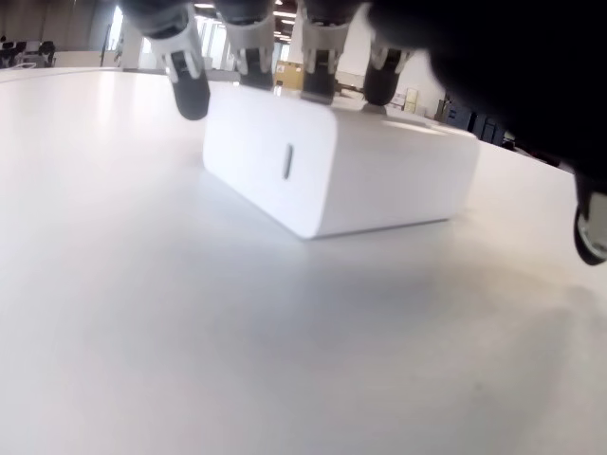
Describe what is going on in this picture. A robotic hand with black and pale grey fingers hovers over a white, box-like object with rounded corners. The object rests on a smooth white surface. A blurry indoor room with windows and ceiling lights can be seen behind it.
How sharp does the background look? Blurry
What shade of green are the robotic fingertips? They aren't green; they're black.
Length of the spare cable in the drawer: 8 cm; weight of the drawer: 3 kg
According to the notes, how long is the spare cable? 8 cm
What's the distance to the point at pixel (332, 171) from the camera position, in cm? 10.5cm
